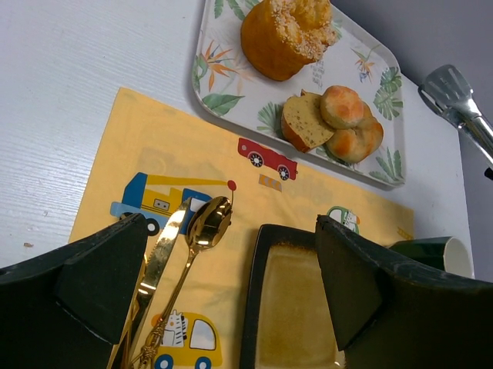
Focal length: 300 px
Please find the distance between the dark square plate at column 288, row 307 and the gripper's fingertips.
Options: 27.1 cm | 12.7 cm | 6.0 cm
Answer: 27.1 cm
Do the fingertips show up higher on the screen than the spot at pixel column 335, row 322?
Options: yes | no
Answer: yes
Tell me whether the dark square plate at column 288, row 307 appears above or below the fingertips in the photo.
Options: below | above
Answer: below
